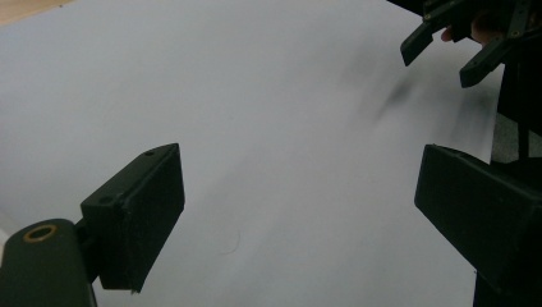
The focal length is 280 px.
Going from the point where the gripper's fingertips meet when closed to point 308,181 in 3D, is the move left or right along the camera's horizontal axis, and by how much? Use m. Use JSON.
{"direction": "right", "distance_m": 0.024}

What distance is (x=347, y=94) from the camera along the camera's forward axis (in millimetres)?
322

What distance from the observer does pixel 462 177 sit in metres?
0.079

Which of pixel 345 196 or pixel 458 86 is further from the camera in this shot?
pixel 458 86

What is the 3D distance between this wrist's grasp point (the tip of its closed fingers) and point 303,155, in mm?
149

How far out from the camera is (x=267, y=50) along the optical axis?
341 mm

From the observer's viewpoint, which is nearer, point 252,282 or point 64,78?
point 252,282

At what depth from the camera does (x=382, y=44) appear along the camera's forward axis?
0.397 m

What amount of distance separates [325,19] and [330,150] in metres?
0.240

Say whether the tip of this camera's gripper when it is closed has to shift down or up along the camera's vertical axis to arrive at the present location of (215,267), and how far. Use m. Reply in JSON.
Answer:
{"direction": "down", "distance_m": 0.071}

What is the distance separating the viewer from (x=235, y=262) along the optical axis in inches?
7.69

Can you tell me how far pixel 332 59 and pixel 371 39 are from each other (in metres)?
0.091

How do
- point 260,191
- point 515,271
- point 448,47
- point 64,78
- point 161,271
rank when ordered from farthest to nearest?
point 448,47
point 64,78
point 260,191
point 161,271
point 515,271

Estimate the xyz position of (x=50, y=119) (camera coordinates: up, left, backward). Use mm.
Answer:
(29, 186, -232)

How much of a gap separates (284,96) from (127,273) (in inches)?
10.10

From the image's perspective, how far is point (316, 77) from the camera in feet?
1.079

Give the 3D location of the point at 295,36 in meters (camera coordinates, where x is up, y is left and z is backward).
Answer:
(0.156, -0.033, -0.369)

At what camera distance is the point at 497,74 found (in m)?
0.404

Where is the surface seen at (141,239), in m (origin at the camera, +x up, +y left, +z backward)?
(-0.021, 0.032, -0.069)

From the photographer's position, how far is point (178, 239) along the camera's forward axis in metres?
0.197

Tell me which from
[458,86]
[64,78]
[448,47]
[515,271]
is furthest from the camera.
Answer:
[448,47]

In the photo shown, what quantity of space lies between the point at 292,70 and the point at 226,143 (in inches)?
5.22

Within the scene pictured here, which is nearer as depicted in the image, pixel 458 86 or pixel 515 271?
pixel 515 271

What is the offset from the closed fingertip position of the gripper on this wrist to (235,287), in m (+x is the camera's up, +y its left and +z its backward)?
(-0.083, 0.033, -0.073)

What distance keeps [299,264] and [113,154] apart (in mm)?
171

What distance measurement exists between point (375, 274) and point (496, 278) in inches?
6.12

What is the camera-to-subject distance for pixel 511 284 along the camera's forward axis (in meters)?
0.067
